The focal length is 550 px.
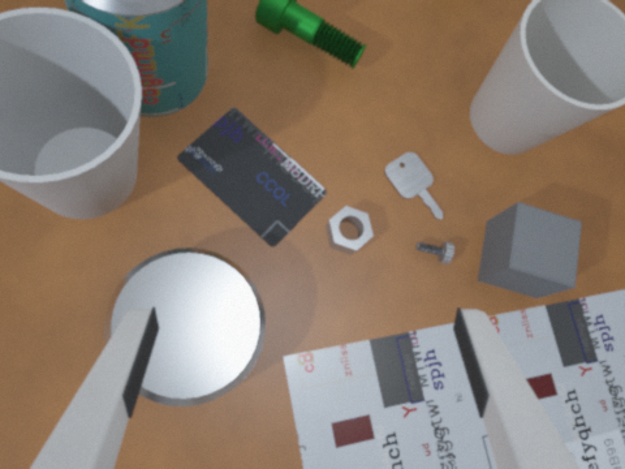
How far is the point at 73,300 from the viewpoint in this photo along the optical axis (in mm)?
322

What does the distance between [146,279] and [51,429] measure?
0.097m

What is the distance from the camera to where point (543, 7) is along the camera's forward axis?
339 mm

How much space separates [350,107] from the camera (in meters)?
0.389

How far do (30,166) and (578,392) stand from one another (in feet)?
1.218

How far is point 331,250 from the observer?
0.358 meters

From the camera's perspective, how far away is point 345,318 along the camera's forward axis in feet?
1.141

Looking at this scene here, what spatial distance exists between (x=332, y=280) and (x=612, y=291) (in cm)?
20.0

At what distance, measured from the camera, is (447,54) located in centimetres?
41.6

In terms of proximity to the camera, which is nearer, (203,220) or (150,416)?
(150,416)

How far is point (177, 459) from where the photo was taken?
0.309m

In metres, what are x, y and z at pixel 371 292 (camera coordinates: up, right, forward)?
(-0.037, 0.038, 0.355)

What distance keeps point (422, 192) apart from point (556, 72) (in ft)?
0.418

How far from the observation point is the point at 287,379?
0.331 m

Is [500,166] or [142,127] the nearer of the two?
[142,127]

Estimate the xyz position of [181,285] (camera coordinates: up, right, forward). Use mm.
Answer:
(-28, -71, 300)
